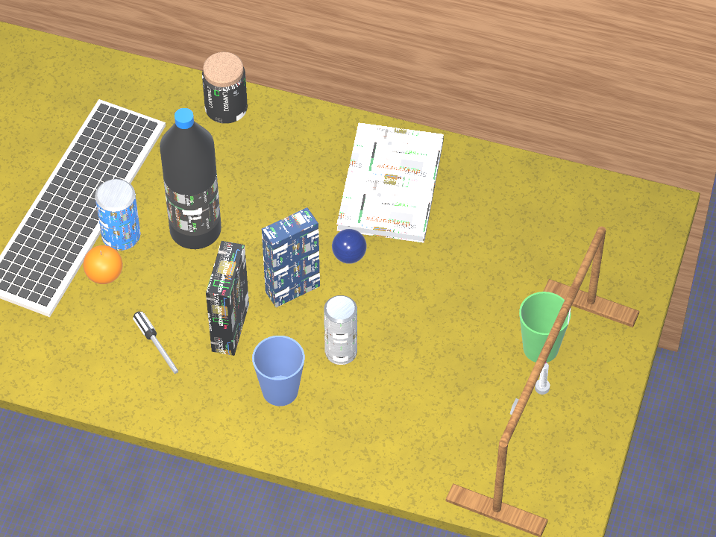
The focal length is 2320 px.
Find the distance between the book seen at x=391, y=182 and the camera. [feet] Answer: 13.0 ft
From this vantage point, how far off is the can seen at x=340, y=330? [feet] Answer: 12.1 ft
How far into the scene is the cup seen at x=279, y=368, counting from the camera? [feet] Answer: 12.3 ft
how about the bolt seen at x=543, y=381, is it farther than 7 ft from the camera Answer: yes
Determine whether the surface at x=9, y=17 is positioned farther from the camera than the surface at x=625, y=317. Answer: yes
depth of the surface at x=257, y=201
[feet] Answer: 13.0 ft
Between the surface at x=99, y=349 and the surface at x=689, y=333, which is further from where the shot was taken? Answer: the surface at x=689, y=333
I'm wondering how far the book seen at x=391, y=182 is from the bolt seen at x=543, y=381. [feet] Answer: 1.8 ft
